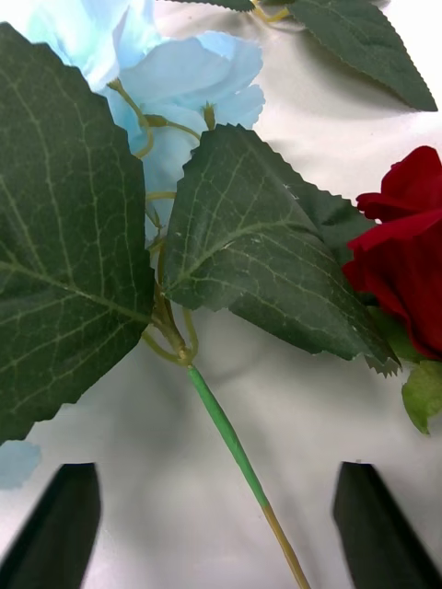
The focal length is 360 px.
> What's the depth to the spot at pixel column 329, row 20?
Maybe 0.150 meters.
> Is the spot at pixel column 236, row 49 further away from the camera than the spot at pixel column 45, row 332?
yes
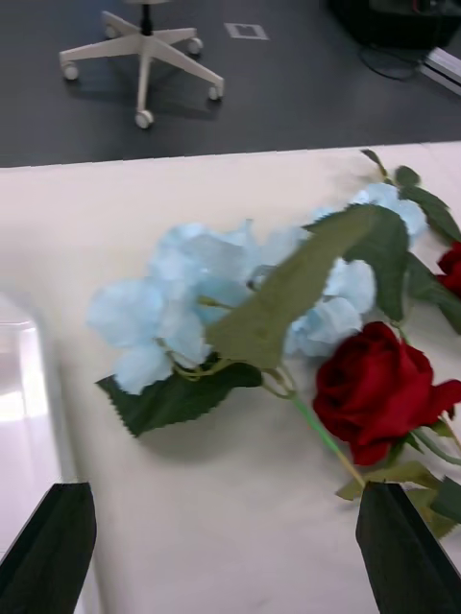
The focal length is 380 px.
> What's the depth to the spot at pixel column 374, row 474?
Maybe 0.249 meters.
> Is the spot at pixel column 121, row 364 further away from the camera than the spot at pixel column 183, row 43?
no
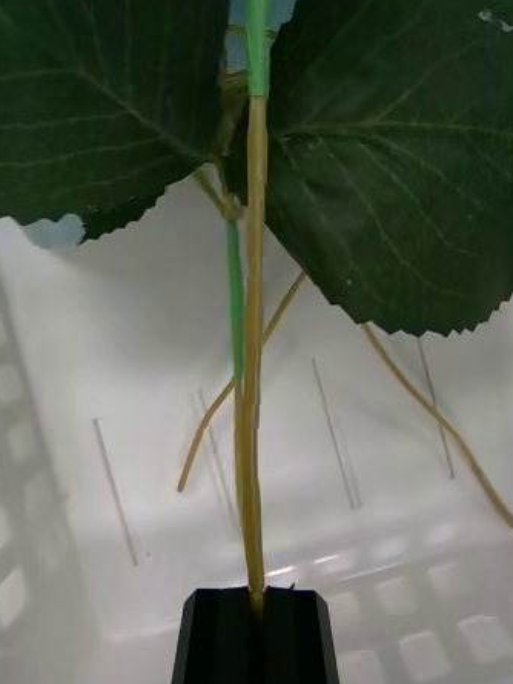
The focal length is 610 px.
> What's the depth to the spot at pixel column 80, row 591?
Maybe 0.287 meters.
